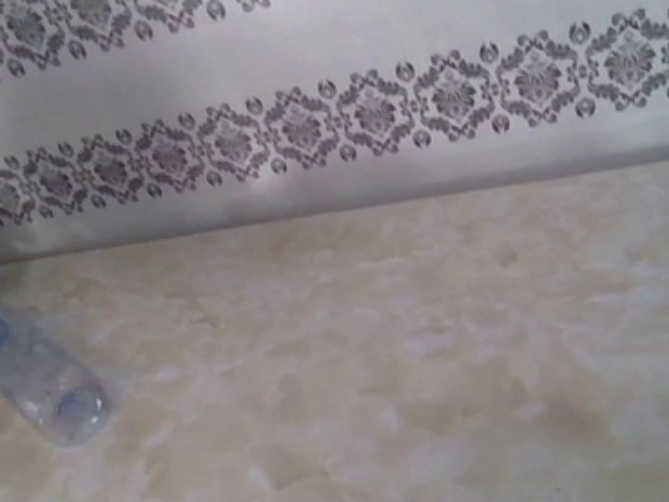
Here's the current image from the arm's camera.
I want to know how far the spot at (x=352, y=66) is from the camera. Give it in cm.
In this image, the depth of the spot at (x=352, y=66) is roughly 53.5 cm.
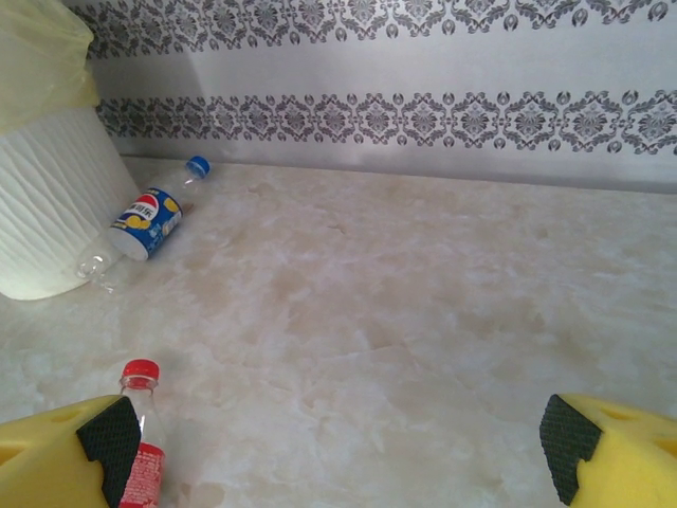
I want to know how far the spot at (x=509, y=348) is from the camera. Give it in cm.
In this image, the depth of the spot at (x=509, y=348) is roughly 35.6 cm.
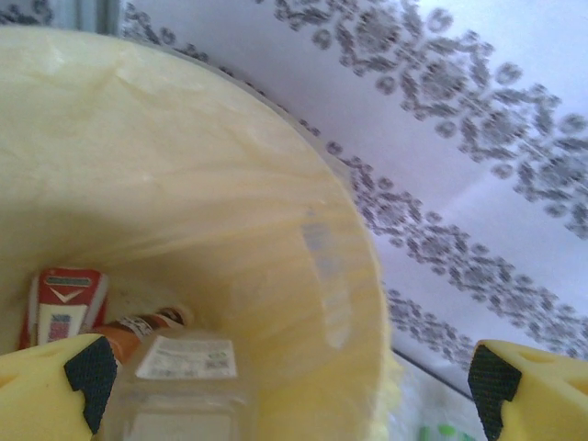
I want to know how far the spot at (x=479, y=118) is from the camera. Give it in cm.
In this image, the depth of the spot at (x=479, y=118) is roughly 27.1 cm.
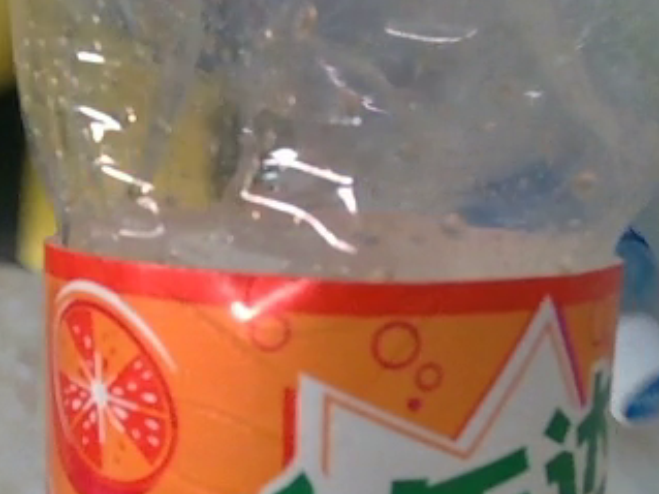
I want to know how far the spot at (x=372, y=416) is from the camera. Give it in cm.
In this image, the depth of the spot at (x=372, y=416) is roughly 5.5 cm.
